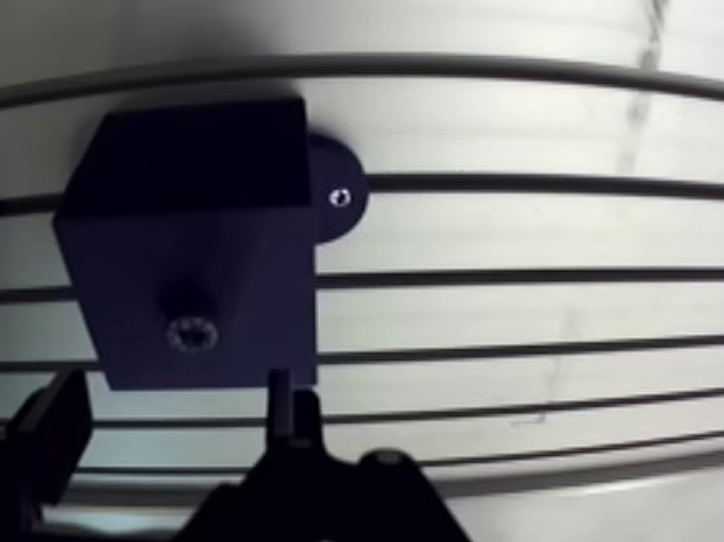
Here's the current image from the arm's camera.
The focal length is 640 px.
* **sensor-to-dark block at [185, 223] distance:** 17.0 centimeters
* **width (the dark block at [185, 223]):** 7.3 centimeters
